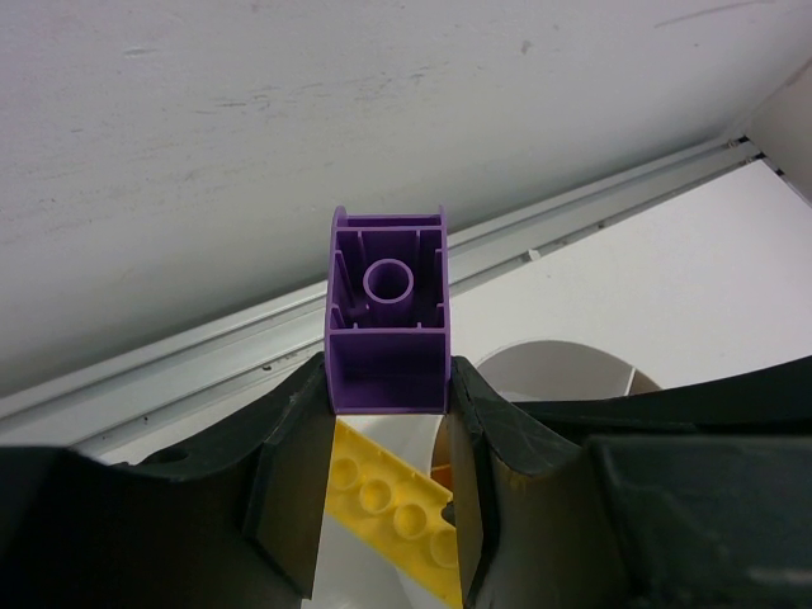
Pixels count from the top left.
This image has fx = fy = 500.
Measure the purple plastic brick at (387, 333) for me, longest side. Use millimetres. About 54 mm, I think.
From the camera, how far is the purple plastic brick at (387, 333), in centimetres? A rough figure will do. It's about 12 cm away.
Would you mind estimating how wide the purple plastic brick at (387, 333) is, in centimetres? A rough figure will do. Best guess: 3 cm.
